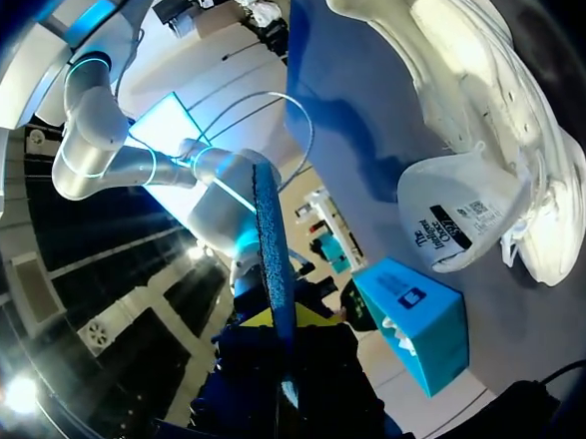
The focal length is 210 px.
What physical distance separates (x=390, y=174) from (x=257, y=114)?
1.971 m

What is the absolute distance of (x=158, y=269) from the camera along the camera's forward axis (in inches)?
151.73

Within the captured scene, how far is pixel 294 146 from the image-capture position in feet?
7.007

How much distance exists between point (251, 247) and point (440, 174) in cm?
27.0

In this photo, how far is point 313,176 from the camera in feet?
7.391

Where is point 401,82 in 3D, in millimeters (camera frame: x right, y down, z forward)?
(139, -175, 201)

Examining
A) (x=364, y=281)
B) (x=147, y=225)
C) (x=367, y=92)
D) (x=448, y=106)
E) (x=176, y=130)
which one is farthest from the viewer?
(x=147, y=225)

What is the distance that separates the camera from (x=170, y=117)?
1.197m

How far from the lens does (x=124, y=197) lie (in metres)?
3.876

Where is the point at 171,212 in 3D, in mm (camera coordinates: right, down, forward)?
(-1048, -69, 1606)

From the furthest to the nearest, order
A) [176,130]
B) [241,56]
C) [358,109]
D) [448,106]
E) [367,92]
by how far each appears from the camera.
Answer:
[241,56], [176,130], [358,109], [367,92], [448,106]

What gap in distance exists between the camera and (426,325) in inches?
11.75

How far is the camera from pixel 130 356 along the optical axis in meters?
2.127

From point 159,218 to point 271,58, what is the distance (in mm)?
4614

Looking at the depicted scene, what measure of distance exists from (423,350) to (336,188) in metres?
0.614

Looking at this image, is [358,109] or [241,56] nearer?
[358,109]

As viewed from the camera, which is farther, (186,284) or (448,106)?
(186,284)

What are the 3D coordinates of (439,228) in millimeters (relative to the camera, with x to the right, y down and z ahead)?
(72, 4, 86)

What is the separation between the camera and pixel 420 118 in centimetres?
21.4

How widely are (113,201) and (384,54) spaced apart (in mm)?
5318

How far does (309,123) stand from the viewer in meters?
0.587

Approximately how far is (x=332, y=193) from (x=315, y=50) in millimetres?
615

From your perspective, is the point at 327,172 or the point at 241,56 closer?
the point at 327,172
